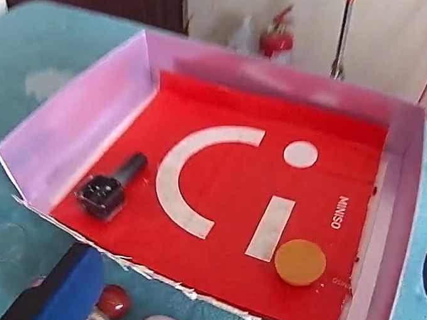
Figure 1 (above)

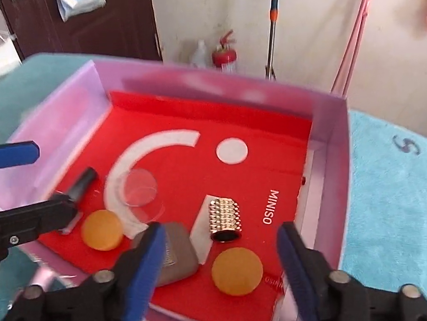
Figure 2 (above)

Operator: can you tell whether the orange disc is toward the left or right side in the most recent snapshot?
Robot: Left.
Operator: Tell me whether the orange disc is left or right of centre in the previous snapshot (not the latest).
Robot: Right.
